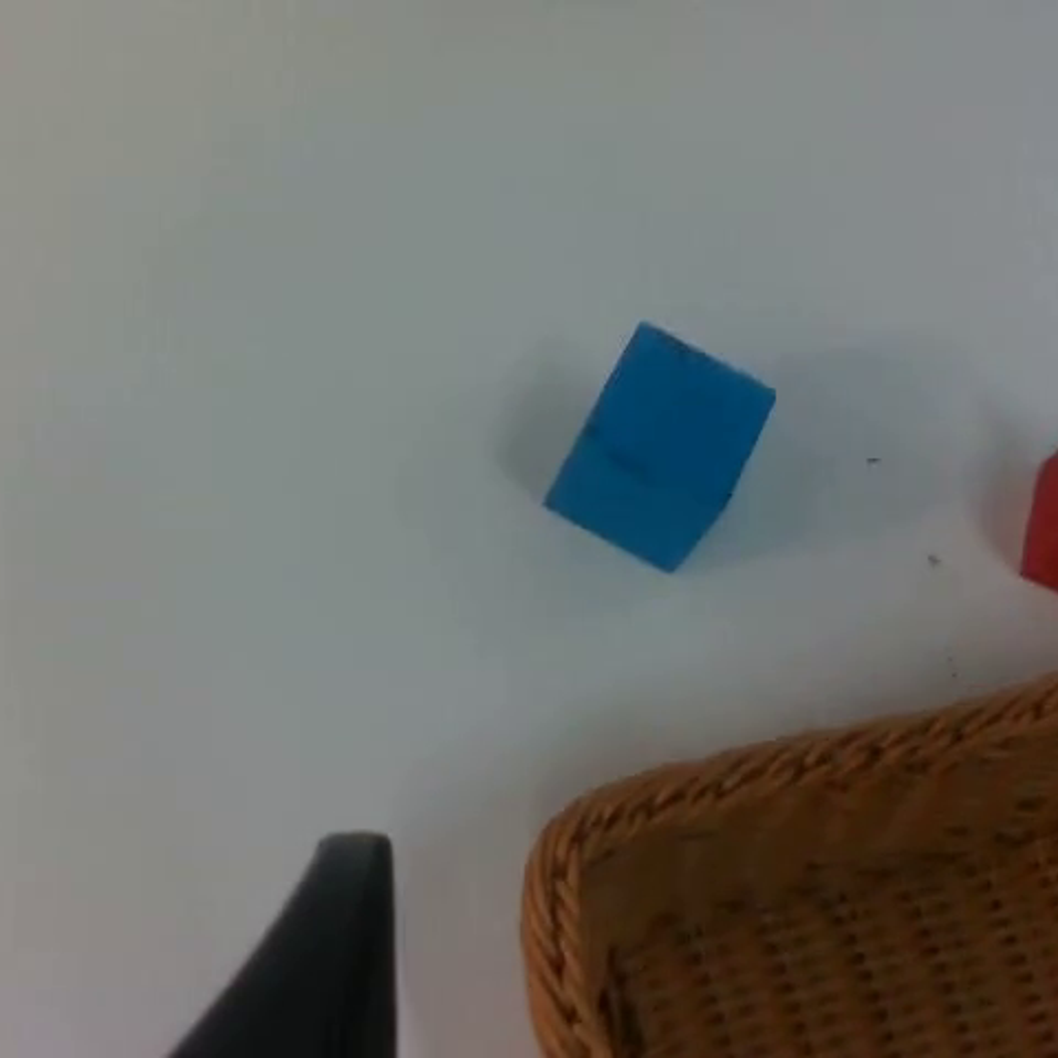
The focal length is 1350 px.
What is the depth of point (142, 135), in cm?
49.3
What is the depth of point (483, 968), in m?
0.381
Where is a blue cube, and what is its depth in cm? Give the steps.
Position in the image: (660, 448)
Opposite edges: (613, 542), (712, 358)
Apparent span = √((712 - 613)² + (542 - 358)²) = 209 px
Actual span ≈ 6.7 cm
Depth = focal length × actual span / apparent span = 1350 × 6.7 / 209 = 43.3 cm
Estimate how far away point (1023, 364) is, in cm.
51.3
